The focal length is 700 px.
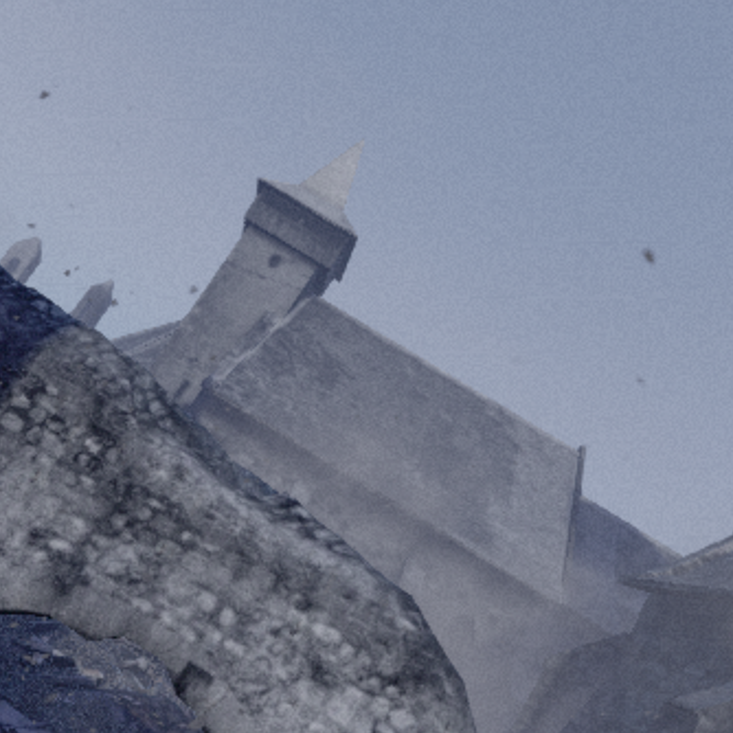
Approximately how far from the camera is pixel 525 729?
1414cm

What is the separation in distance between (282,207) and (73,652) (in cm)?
1872

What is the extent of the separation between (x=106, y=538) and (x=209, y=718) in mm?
1129

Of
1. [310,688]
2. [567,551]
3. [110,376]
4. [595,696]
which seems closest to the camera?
[310,688]

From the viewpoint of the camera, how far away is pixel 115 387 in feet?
13.5

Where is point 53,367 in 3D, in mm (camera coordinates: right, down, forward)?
(-1882, 16, 4069)

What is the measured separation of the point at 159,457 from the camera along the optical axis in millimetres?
3994

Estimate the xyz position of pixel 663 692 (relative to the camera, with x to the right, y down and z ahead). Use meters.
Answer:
(5.22, 5.82, 12.61)

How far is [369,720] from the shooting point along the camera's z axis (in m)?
3.65

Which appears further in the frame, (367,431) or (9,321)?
(367,431)

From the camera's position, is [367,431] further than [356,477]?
Yes

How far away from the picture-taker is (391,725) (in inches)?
144

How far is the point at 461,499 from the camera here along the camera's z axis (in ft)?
78.1

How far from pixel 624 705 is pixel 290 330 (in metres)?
16.8

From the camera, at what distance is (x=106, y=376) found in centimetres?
414

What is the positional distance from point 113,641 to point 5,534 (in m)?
13.0

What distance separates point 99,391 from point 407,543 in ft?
63.3

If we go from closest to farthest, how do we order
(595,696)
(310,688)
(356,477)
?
1. (310,688)
2. (595,696)
3. (356,477)

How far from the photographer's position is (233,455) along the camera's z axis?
72.6 ft

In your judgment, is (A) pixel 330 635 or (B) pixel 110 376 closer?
(A) pixel 330 635

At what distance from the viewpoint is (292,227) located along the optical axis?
88.3 feet

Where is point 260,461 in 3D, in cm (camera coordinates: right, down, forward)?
(-349, 312, 2220)

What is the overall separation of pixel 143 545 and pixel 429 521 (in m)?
19.0
